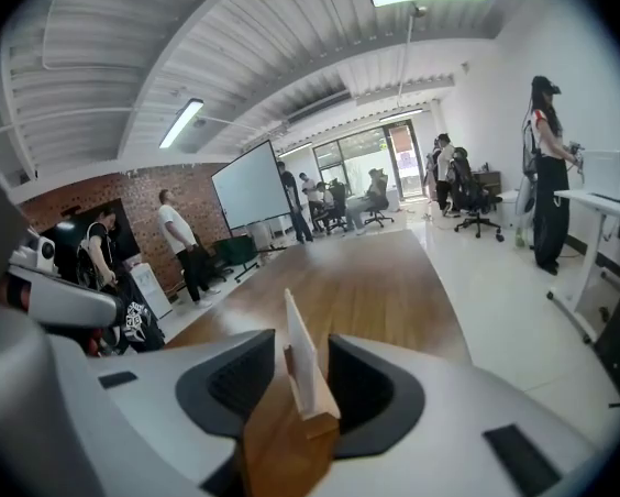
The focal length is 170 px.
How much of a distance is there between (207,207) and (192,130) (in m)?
1.69

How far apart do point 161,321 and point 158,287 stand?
21.41 inches

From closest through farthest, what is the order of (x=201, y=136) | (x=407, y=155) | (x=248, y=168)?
1. (x=248, y=168)
2. (x=201, y=136)
3. (x=407, y=155)

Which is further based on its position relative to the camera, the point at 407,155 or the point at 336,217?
the point at 407,155

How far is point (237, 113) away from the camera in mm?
2399

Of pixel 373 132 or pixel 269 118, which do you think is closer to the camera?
pixel 269 118

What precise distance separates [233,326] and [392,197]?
451.7 centimetres

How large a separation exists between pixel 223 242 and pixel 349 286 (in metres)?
3.42

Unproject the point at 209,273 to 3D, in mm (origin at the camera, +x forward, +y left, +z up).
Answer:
(2878, 1929, -480)

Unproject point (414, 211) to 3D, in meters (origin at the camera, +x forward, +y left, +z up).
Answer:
(3.493, -2.445, 0.851)

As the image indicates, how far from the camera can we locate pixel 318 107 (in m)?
2.78

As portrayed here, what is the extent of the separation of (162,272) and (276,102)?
386.8cm

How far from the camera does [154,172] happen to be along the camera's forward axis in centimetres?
229.7

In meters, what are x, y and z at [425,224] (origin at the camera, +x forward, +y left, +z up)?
(2.636, -2.068, 0.417)

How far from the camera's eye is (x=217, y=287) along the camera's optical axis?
2646mm

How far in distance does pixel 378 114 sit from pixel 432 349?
5777 millimetres

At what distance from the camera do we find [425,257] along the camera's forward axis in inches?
15.90

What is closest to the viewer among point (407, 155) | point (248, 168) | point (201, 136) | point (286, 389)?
point (286, 389)

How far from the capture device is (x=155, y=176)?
2.33 m

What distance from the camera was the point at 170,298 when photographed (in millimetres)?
2434

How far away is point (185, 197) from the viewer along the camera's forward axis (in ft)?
9.59

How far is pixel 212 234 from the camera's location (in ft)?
11.49

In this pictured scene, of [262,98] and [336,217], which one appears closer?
[262,98]
